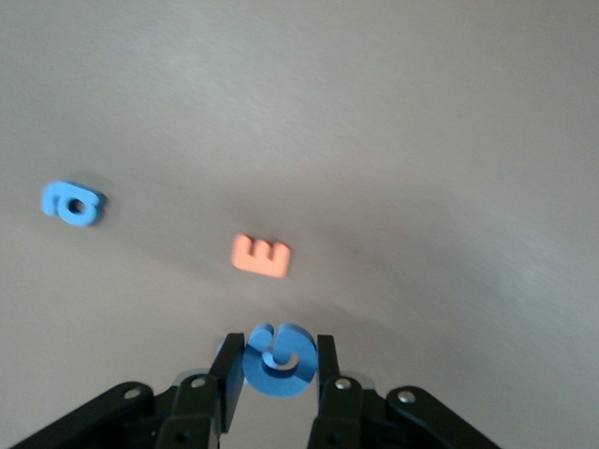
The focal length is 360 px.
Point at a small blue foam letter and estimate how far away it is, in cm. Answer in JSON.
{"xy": [76, 203], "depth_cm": 22.5}
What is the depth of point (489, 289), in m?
0.22
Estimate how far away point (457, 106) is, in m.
0.20
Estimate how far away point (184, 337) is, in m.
0.24
